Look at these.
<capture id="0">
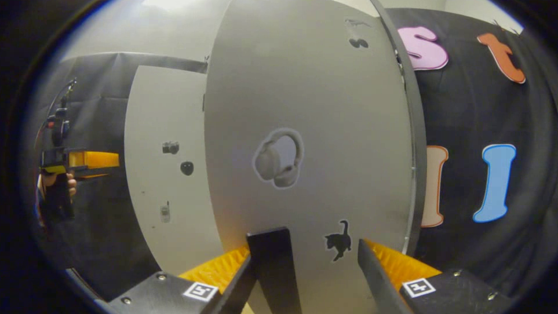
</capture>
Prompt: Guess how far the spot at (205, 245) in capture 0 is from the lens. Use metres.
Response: 0.442 metres

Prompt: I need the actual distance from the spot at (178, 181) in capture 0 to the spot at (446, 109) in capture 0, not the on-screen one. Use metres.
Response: 0.758 metres

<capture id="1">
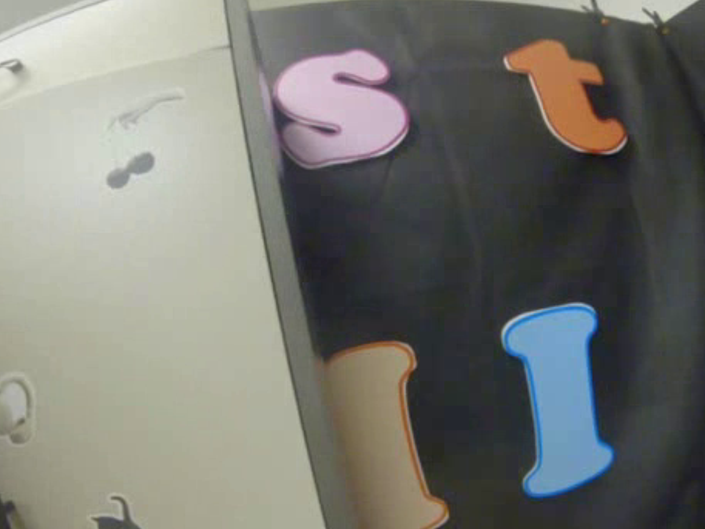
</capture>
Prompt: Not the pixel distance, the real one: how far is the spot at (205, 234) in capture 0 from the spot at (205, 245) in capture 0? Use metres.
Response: 0.038 metres

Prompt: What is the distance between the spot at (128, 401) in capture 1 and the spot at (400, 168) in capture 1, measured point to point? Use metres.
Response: 0.495 metres

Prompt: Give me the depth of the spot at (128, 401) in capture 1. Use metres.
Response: 0.291 metres

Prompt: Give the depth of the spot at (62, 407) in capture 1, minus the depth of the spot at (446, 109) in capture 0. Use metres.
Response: -0.068 metres

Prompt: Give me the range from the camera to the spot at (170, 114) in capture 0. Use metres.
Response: 0.400 metres

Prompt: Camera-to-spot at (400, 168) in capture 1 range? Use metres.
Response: 0.665 metres

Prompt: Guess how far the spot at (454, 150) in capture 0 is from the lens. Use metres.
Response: 0.354 metres

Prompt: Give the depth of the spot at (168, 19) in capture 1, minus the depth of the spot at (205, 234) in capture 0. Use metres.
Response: -0.066 metres

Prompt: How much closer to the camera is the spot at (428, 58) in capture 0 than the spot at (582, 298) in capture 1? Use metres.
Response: 0.264 metres

